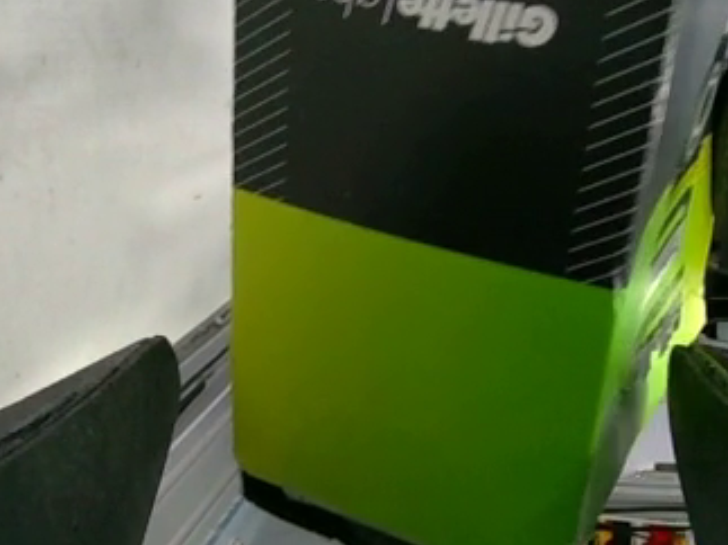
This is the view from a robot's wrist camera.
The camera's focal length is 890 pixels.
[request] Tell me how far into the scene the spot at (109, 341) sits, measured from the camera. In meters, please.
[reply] 0.336 m
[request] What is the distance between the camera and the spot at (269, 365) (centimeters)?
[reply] 12.0 cm
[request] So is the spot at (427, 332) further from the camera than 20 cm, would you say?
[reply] no
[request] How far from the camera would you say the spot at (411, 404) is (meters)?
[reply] 0.111 m
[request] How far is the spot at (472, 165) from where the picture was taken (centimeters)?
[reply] 9.7 cm
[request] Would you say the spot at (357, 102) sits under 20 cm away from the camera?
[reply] yes
